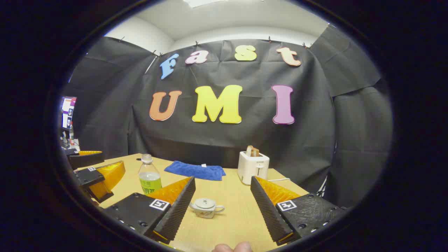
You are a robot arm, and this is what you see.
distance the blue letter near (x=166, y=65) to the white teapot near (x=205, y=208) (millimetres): 1400
